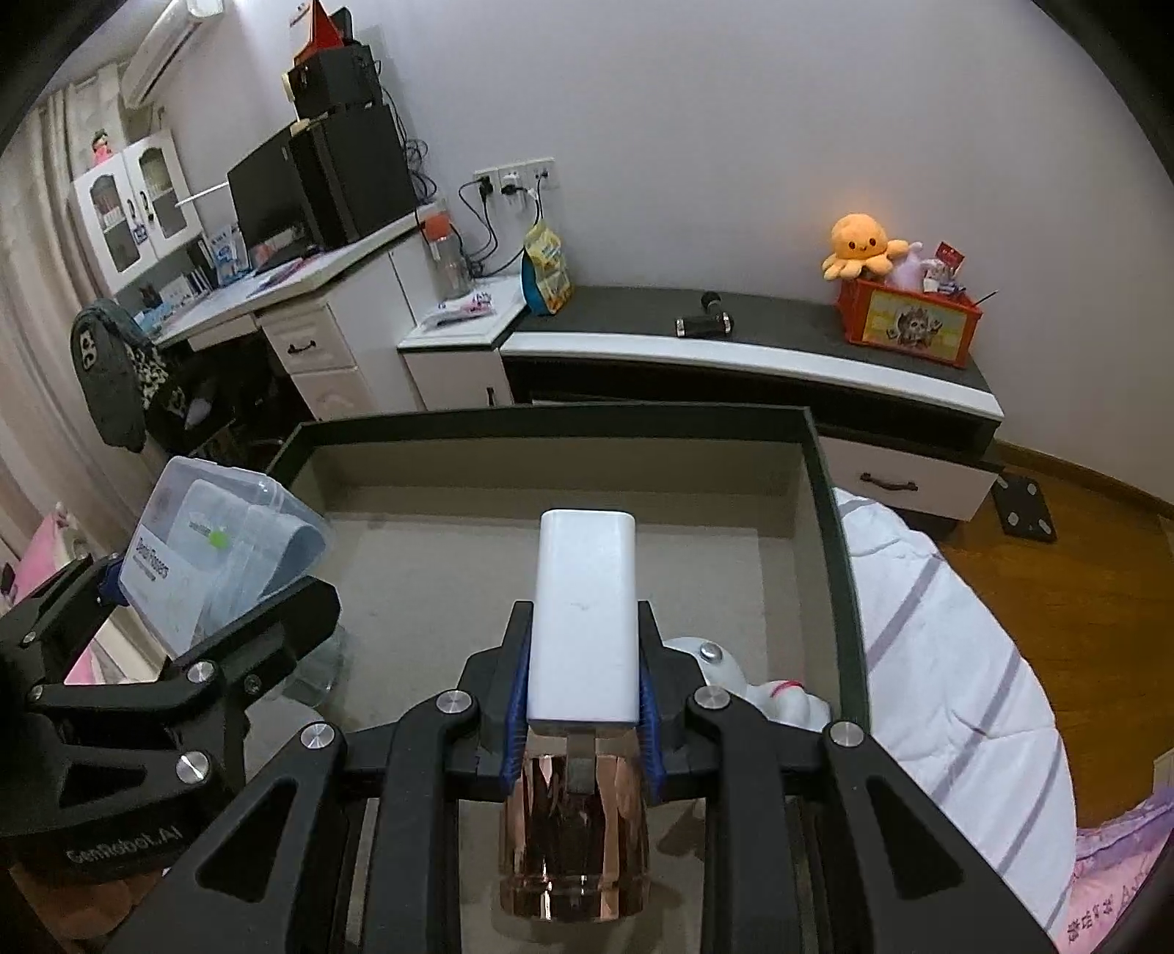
Q1. Someone says the orange plush is farther from the camera than the copper cup. Are they right?
1: yes
2: no
A1. 1: yes

Q2. From the camera's view, which side of the orange plush should you push, right or left, to slide it away from the copper cup?
1: right
2: left
A2. 2: left

Q3. Measured horizontally, which is nearer the left border of the photo: the orange plush or the white block @ (585, 643)?
1: the orange plush
2: the white block
A3. 2: the white block

Q4. Does reaching the copper cup with the camera take a longer move than reaching the orange plush?
1: yes
2: no
A4. 2: no

